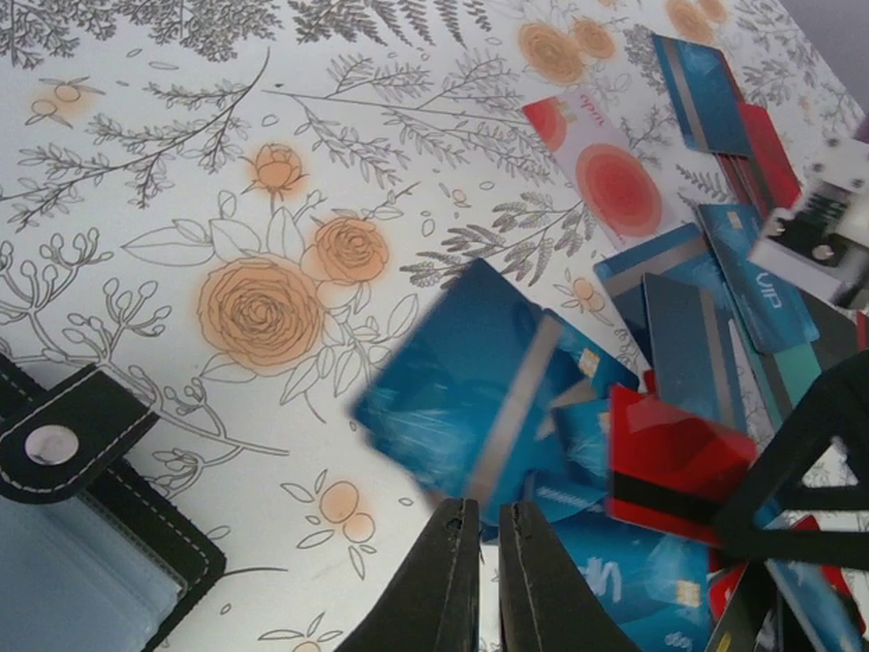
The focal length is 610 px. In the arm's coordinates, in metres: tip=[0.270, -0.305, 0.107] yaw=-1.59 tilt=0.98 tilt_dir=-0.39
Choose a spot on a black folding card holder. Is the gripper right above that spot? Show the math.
Black folding card holder: at (13, 583)
Where the gripper would land: (330, 568)
Error right in the picture: about -0.074 m
Error up in the picture: about -0.005 m
Picture right, in the arm's axes = (cos(yaw), sin(yaw)) = (cos(-1.59), sin(-1.59)) = (-0.019, -1.000)
Picture up, in the arm's axes = (-sin(yaw), cos(yaw)) = (1.000, -0.019)
Move = error right * picture right + error up * picture up = -0.074 * (-0.019, -1.000) + (-0.005) * (1.000, -0.019) = (-0.004, 0.074) m
Goal = tip + move = (0.270, -0.305) + (-0.004, 0.074) = (0.266, -0.231) m
Length of the move = sqrt((-0.004)^2 + 0.074^2) = 0.074 m
Lined up (within 0.02 m)? 0.074 >= 0.02, so no
